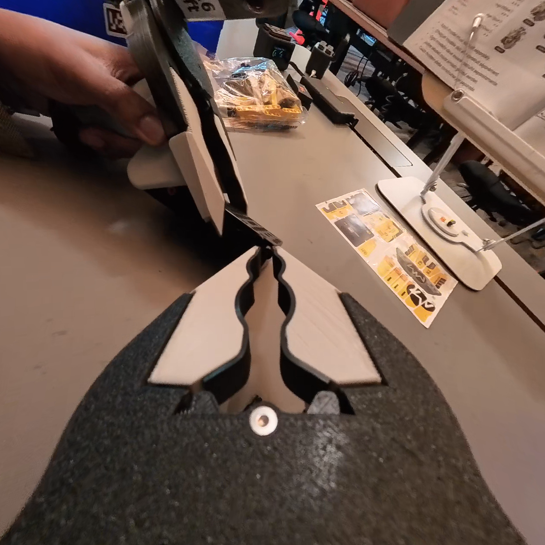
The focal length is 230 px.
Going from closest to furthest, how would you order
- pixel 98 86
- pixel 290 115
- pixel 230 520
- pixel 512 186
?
1. pixel 230 520
2. pixel 98 86
3. pixel 290 115
4. pixel 512 186

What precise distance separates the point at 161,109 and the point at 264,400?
7.55 inches

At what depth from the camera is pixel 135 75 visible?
0.163 m

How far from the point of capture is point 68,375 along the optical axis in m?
0.128

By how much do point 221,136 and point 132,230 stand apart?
109 millimetres

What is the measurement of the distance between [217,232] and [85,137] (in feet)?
0.423

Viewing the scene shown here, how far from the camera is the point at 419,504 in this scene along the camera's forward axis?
0.041 metres

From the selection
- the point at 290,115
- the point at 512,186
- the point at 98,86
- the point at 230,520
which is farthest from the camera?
the point at 512,186

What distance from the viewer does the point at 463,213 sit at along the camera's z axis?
483mm

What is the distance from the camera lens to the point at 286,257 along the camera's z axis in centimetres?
12.2

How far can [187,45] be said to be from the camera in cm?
16.9

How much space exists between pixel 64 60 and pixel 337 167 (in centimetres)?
33.6

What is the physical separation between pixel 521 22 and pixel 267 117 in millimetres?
290

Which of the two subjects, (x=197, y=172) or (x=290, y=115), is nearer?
(x=197, y=172)

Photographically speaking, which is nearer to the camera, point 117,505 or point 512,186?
point 117,505

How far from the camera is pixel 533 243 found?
283.8 centimetres

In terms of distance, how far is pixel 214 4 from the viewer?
0.160m

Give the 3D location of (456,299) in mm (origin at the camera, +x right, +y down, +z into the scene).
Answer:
(242, 35, 312)

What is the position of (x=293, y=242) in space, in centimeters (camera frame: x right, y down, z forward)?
(2.2, -3.2, 25.1)

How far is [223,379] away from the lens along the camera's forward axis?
67mm

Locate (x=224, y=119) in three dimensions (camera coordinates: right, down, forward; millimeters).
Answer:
(-64, -205, 312)

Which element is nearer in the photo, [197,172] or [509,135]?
[197,172]

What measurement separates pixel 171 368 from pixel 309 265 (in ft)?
0.628
